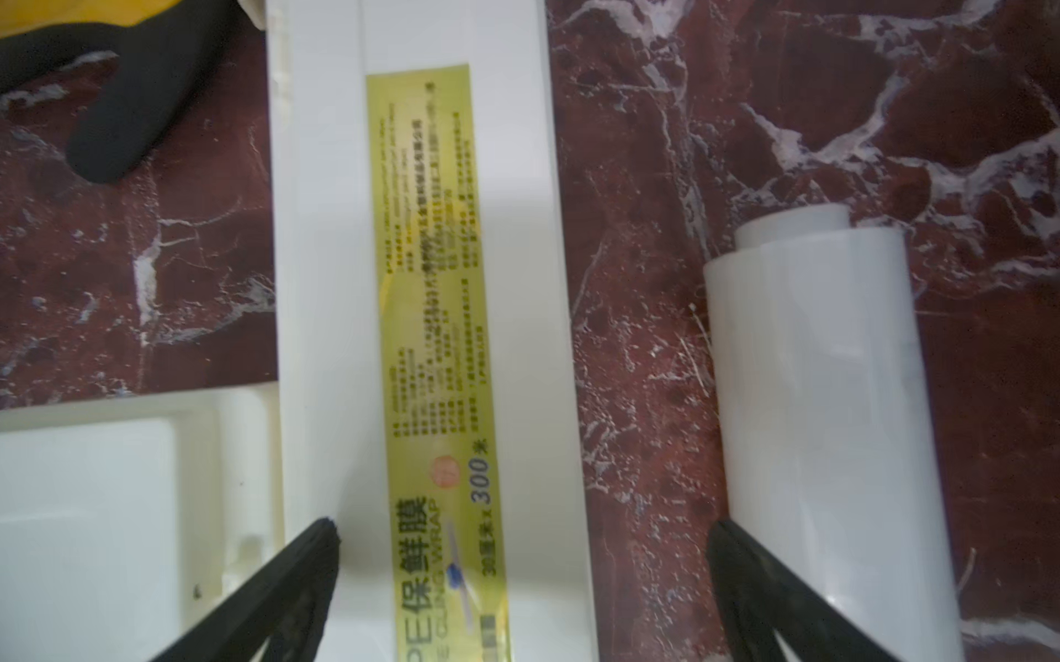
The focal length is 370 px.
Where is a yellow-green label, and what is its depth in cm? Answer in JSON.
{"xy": [450, 594], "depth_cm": 9.5}
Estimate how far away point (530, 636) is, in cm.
9.3
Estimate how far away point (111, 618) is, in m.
0.10
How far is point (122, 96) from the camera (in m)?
0.17
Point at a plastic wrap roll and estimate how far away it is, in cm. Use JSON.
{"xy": [819, 366], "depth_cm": 14.2}
